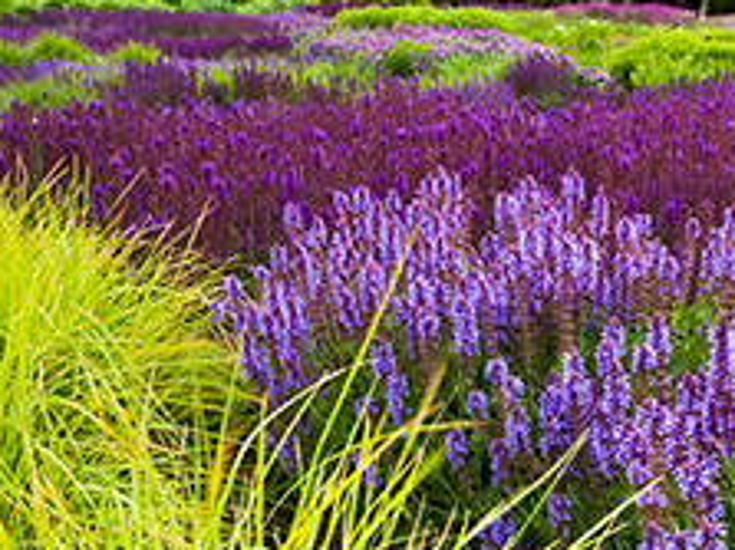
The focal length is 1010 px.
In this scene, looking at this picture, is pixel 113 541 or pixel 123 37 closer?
pixel 113 541

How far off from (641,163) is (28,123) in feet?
12.6

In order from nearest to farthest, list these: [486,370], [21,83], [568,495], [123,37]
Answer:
[568,495] → [486,370] → [21,83] → [123,37]

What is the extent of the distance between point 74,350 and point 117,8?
23.0 m

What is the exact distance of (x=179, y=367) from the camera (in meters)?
3.54

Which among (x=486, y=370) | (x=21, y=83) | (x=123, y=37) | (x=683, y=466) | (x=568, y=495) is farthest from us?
(x=123, y=37)

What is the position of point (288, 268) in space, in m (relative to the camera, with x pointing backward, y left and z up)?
(-3.41, 0.25, 0.01)

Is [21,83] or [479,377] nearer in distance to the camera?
[479,377]

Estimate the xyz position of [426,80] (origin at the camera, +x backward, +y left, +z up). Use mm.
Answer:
(-9491, -575, 1730)

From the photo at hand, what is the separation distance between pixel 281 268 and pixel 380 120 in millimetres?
2944

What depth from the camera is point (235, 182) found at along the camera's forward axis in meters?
4.83

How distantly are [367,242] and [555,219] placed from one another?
2.17 ft

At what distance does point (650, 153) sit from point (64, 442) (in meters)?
3.25

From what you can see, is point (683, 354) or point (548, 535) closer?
point (548, 535)

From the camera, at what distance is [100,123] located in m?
6.47

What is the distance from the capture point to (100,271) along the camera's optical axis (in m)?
3.92

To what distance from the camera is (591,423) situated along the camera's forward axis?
218 cm

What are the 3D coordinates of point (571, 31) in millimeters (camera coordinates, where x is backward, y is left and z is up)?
(-16452, -3299, 3827)

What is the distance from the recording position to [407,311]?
9.80 feet

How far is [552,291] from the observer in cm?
294

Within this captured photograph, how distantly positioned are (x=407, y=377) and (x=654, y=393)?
81 centimetres

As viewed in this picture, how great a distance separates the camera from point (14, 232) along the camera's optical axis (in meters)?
3.61

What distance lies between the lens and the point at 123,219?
17.4 ft
